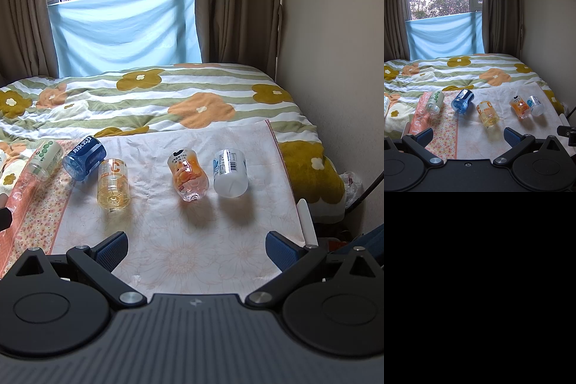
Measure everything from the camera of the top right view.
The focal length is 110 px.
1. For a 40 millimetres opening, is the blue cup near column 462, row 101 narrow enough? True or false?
False.
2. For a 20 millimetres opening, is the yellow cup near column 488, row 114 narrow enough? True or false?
False.
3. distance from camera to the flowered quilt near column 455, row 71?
1035 millimetres.
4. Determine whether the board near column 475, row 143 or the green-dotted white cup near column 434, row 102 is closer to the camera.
The board.
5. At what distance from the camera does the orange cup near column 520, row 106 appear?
380 millimetres.
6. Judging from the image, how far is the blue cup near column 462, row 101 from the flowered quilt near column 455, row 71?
702 millimetres.
